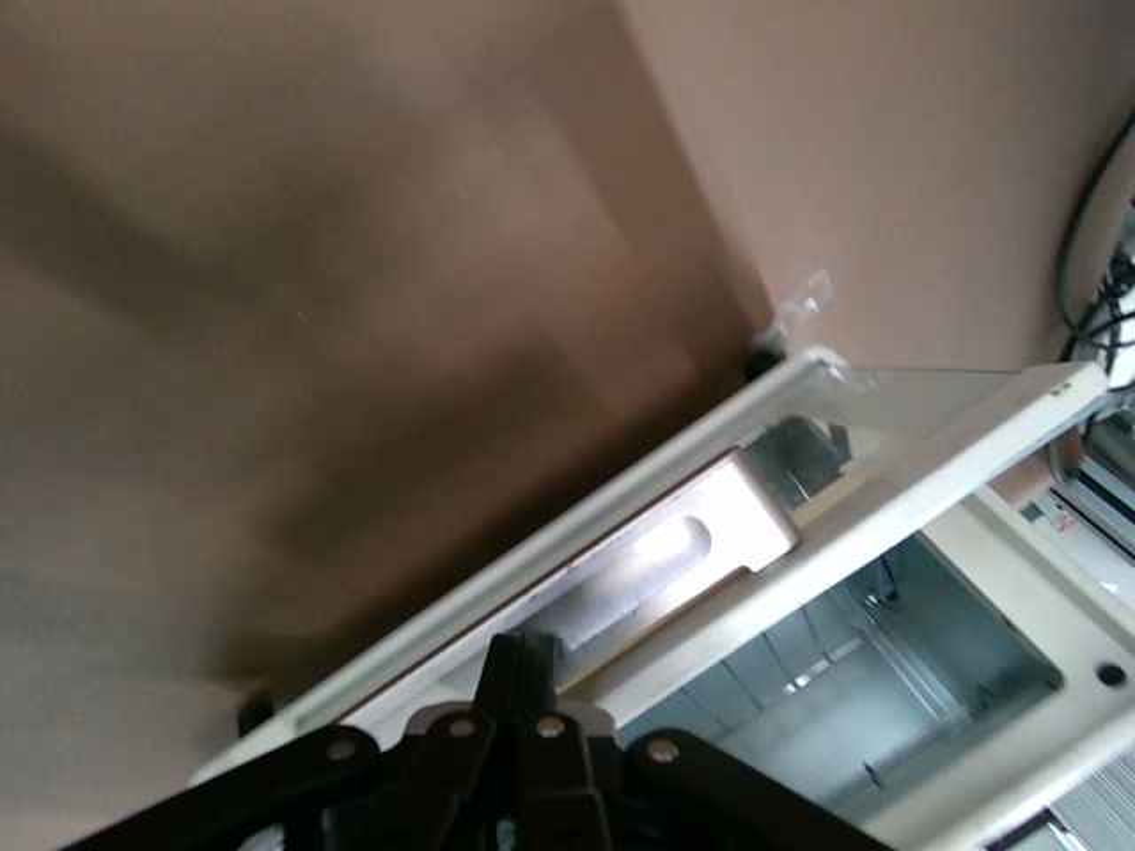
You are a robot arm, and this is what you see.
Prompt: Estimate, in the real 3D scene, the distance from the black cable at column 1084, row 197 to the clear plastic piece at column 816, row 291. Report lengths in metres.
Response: About 0.195 m.

